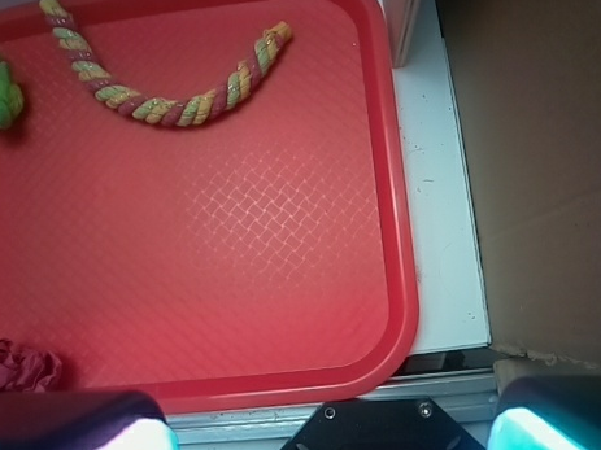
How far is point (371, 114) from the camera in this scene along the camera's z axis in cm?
30.4

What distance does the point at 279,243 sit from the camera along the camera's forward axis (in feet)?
0.965

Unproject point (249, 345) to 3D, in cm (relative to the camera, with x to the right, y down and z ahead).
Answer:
(-3.4, 8.0, 28.2)

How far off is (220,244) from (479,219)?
17.6 cm

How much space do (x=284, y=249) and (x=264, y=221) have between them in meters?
0.024

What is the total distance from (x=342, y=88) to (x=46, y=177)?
223 millimetres

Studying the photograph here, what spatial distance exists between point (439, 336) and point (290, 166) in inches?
6.11

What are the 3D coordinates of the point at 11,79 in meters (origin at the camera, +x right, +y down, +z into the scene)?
(-0.214, -0.108, 0.317)

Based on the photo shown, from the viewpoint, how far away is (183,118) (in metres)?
0.306

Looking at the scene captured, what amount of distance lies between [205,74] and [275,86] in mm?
52

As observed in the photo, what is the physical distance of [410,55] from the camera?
31.7 centimetres

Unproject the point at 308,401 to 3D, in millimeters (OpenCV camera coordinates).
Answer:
(5, 113, 267)

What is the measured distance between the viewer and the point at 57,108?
1.057 feet

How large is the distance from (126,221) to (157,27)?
14.8 cm

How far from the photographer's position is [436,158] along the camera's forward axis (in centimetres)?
30.3

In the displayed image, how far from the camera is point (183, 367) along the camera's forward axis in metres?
0.281

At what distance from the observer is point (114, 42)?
1.082 feet

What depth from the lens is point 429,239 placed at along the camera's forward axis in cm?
29.2
